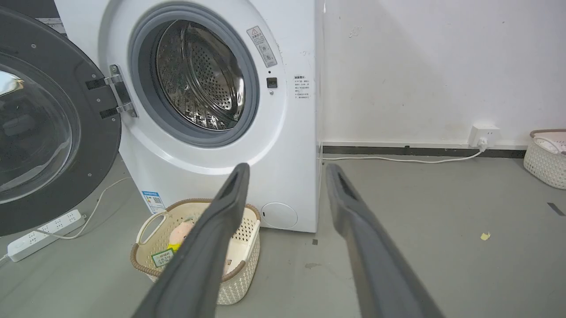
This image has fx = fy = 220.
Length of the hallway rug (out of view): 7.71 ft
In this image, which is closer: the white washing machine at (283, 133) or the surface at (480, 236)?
Pretty sure it's the white washing machine at (283, 133).
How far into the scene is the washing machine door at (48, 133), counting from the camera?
Around 46.6 cm.
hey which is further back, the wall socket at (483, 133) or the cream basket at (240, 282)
I think the wall socket.
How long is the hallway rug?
The hallway rug is 7.71 ft long.
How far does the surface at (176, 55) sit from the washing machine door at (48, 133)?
It's about 38.6 cm.
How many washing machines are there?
Just one
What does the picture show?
A gripper points toward an open front-loading washing machine on a grey floor, with a basket of items in front of it and another basket at the right edge.
